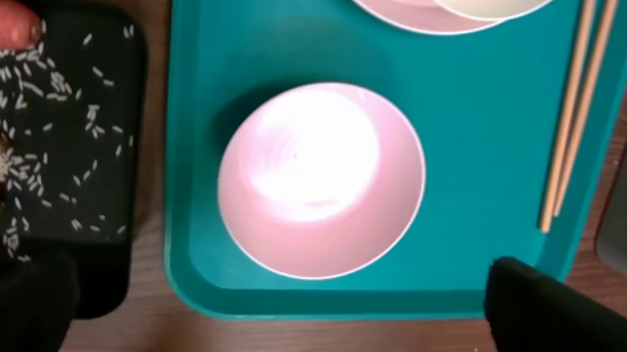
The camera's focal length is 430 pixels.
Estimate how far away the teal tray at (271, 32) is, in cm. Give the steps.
Real size ≈ 30.2 cm
Edges: (169, 99), (621, 99)
Apparent size = 621 - 169 = 452 px
Depth = focal length · real size / apparent size = 430 · 30.2 / 452 = 28.7 cm
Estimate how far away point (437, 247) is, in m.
0.320
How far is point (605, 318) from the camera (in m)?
0.066
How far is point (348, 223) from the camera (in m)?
0.284
